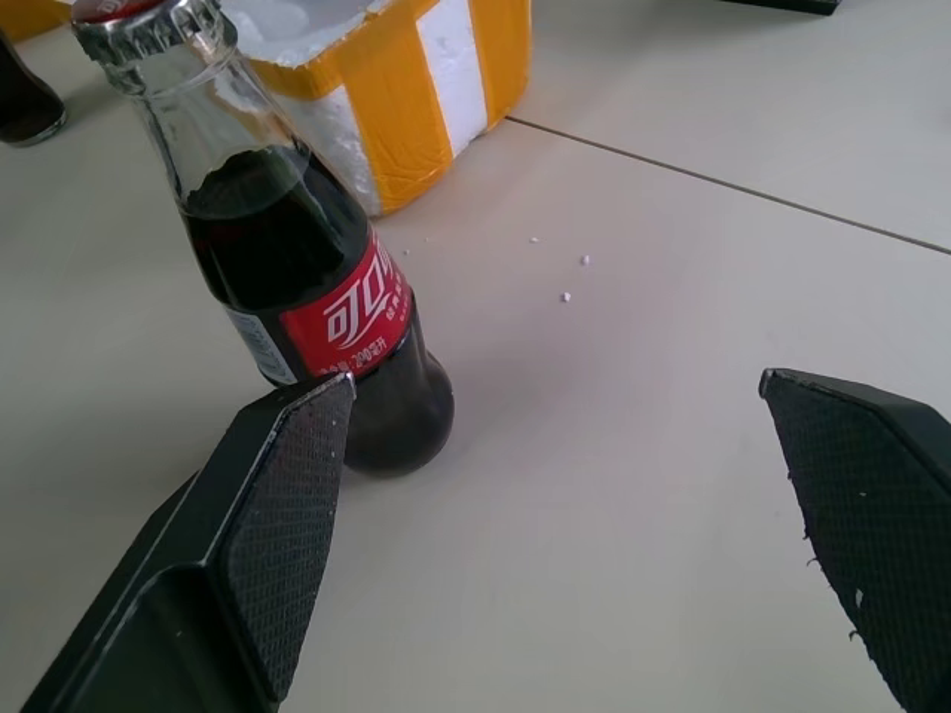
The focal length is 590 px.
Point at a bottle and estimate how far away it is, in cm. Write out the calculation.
Location: (305, 281)
Edges: (199, 264), (336, 178)
Span in pixels = sqrt((336 - 199)**2 + (264 - 178)**2) = 162 px
True span ~ 4.2 cm
Distance from the camera = focal length * true span / span in pixels = 590 * 4.2 / 162 = 15.3 cm
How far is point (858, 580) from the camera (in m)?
0.076
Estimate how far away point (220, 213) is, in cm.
14.2
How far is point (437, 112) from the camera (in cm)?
30.7
